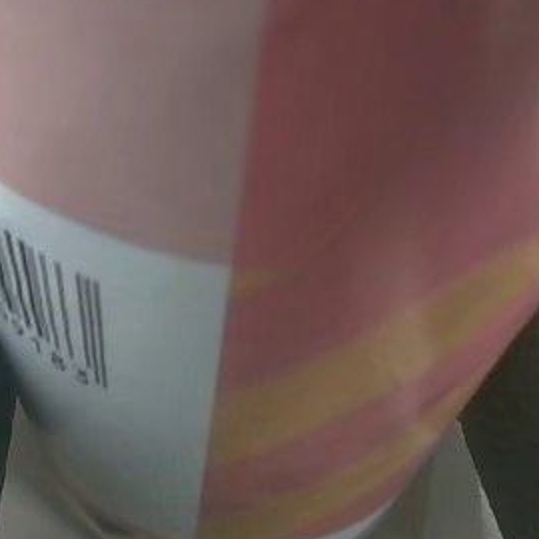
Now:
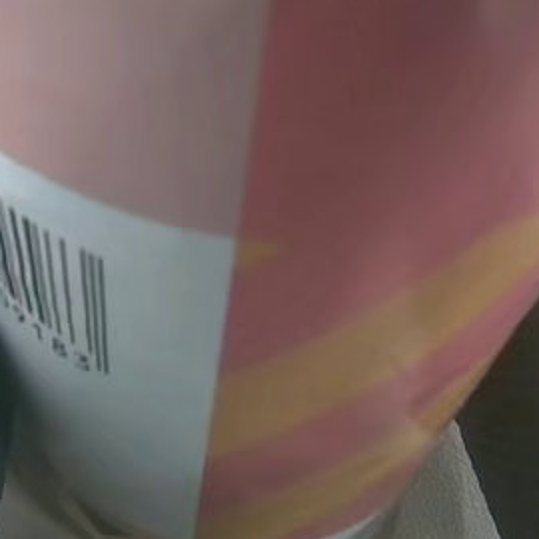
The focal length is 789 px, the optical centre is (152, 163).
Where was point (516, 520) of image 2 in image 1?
on the gripper
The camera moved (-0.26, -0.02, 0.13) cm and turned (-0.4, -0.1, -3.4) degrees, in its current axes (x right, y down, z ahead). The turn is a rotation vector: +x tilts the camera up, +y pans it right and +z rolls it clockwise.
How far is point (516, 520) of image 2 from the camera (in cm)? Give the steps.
Same point in image 1: it moves with the camera, so can't triangulate
Depth ≈ 6.7 cm
